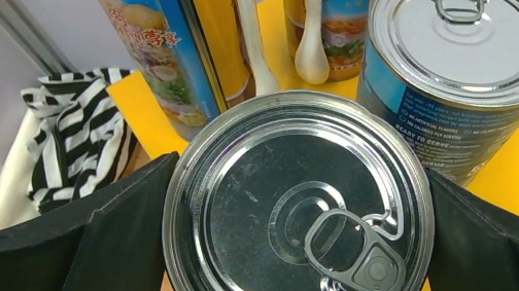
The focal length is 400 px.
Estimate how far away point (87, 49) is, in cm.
63.8
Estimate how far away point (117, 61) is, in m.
0.66
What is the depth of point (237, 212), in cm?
11.7
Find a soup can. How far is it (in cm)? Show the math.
Pixel: (299, 215)
Edges: (163, 226), (433, 226)
Span in the image = 433 − 163 = 270 px
Actual span ≈ 7.8 cm
Depth = focal length × actual span / span in the image = 400 × 7.8 / 270 = 11.6 cm
